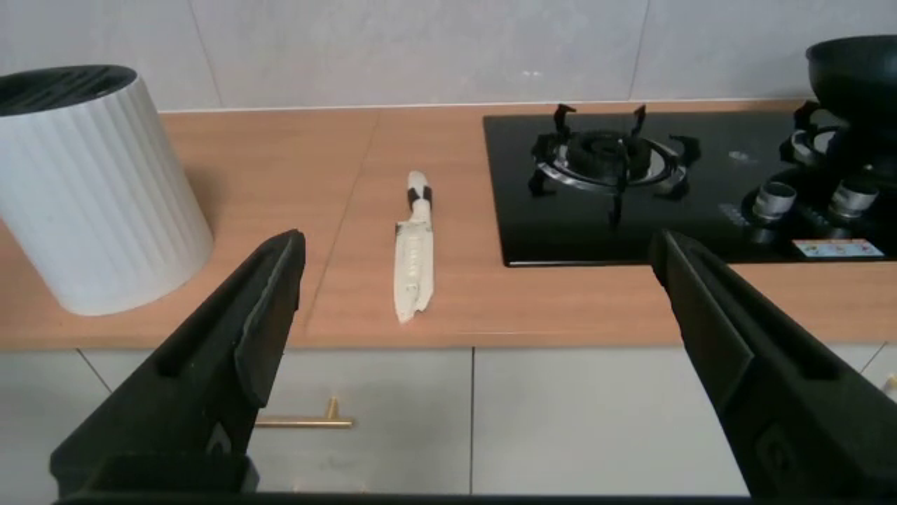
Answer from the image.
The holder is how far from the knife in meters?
approximately 0.290 m
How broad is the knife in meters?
approximately 0.038 m
